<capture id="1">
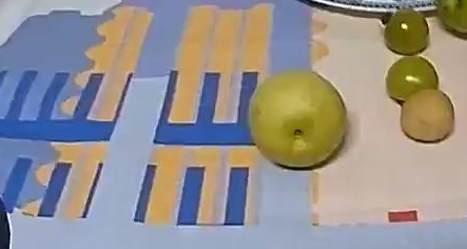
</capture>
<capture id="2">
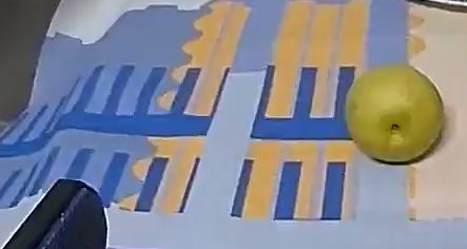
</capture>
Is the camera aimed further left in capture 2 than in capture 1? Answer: yes
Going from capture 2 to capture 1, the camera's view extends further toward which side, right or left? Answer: right
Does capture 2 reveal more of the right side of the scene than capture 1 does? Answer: no
